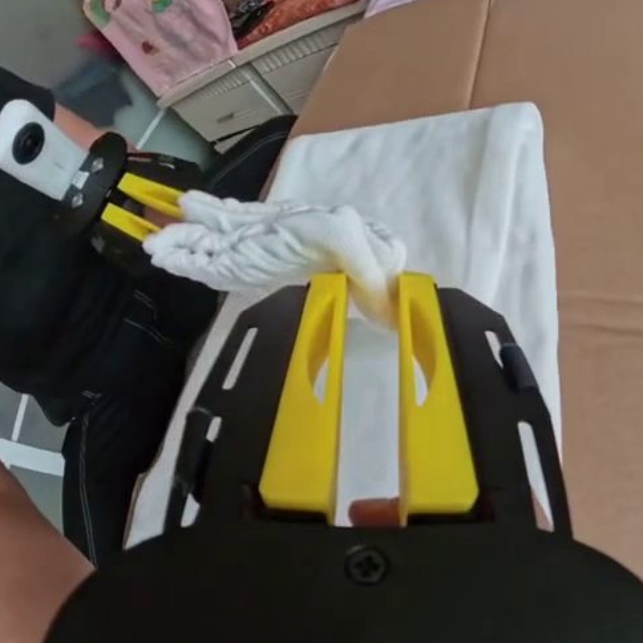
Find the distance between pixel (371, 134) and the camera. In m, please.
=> Maybe 0.455 meters.
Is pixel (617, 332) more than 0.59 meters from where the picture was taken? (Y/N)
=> N
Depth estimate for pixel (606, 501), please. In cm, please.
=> About 20.6 centimeters.
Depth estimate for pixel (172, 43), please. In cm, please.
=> That's 153.3 centimeters.
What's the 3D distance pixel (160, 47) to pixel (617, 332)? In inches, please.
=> Estimated: 91.1 inches.
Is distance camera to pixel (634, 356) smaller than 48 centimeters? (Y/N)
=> Y
